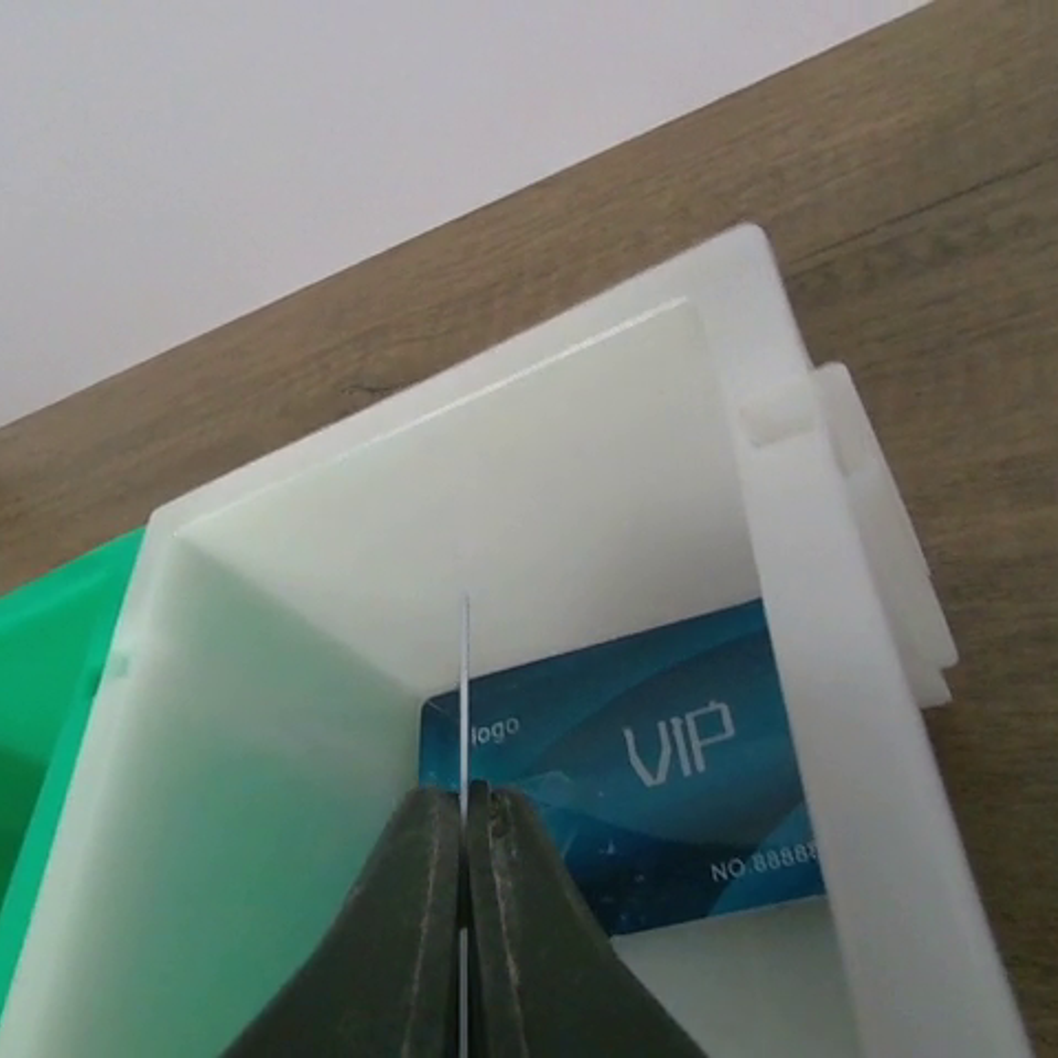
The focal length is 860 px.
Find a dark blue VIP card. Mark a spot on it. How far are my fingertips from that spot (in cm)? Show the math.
Where the fingertips would meet: pixel (464, 839), depth ≈ 9.5 cm
Dark blue VIP card: pixel (646, 743), depth ≈ 15.8 cm
Forward = object depth - fingertip depth = 15.8 - 9.5 = 6.3 cm
Right of the fingertips ≈ 3.5 cm
Down from the fingertips ≈ 0.5 cm
Total distance = √(forward² + right² + down²) = √(6.3² + 3.5² + 0.5²) = 7.2 cm
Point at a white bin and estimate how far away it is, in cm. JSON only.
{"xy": [250, 651], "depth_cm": 16.5}
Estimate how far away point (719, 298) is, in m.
0.111
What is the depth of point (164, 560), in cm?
15.9
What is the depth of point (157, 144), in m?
0.332
